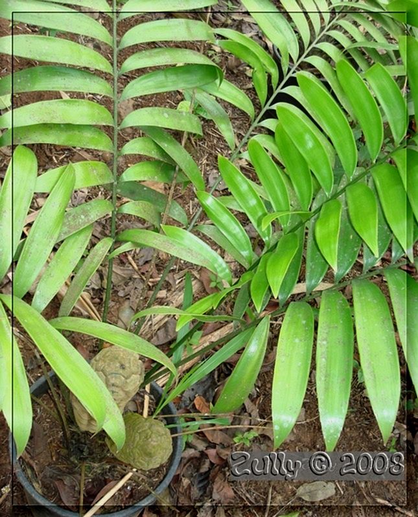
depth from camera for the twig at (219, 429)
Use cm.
Around 124.8 cm.

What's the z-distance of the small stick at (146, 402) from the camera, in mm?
1176 mm, roughly.

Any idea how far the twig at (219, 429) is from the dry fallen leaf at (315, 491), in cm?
I'd say 16.6 cm.

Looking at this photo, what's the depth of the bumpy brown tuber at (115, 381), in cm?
Depth: 95.5 cm.

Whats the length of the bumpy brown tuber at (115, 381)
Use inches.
It comes to about 4.2 in.

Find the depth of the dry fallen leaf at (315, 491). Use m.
1.214 m from the camera.

